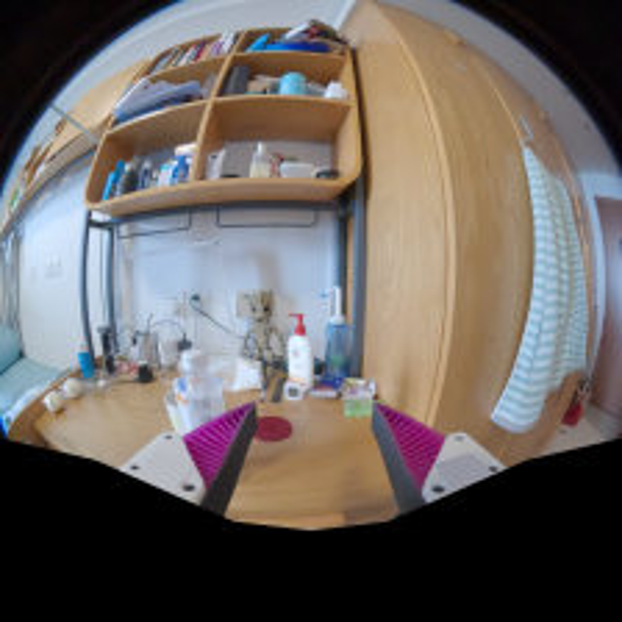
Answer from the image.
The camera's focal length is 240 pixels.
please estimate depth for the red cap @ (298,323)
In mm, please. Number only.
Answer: 598
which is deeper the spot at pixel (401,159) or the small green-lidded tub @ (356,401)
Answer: small green-lidded tub @ (356,401)
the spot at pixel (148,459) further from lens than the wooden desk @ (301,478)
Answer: no
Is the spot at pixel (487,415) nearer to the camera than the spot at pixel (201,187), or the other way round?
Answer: spot at pixel (487,415)
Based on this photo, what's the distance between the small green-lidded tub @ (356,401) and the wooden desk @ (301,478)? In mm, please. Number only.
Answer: 264
